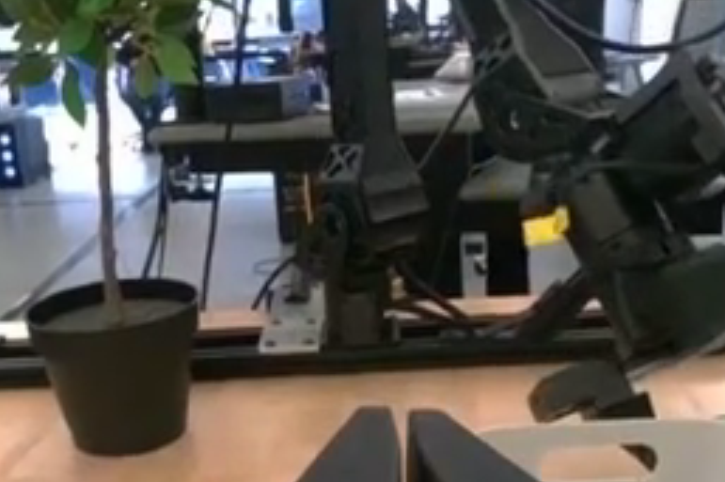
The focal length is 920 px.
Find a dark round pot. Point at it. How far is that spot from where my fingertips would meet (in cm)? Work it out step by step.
Where the fingertips would meet: at (408, 459), depth ~ 11.0 cm
Dark round pot: at (119, 365), depth ~ 59.9 cm
Ahead = object depth - fingertip depth = 59.9 - 11.0 = 48.9 cm
Right of the fingertips ~ -14.3 cm
Down from the fingertips ~ 2.4 cm
Distance = sqrt(ahead**2 + right**2 + down**2) = sqrt(48.9**2 + (-14.3)**2 + 2.4**2) = 51.0 cm
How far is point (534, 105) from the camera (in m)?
0.541
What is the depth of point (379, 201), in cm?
69.9
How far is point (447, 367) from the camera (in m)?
0.734
